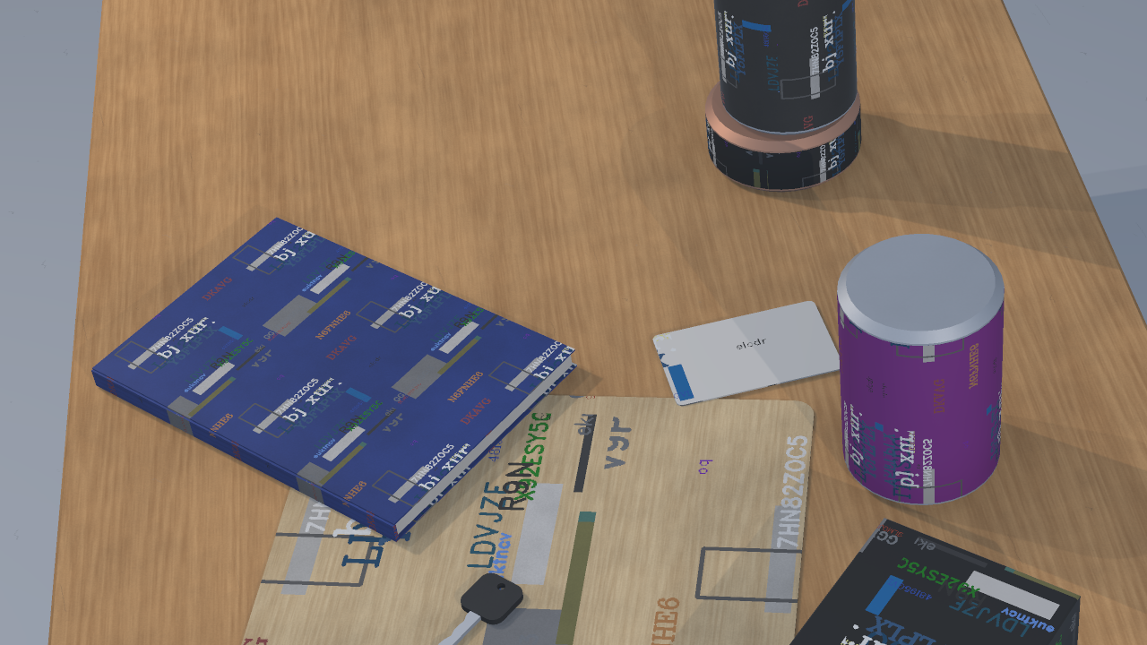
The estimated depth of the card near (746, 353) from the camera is 46 in.
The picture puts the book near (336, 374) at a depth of 46 in.
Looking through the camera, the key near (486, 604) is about 42 in away.
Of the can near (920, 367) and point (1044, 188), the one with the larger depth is point (1044, 188).
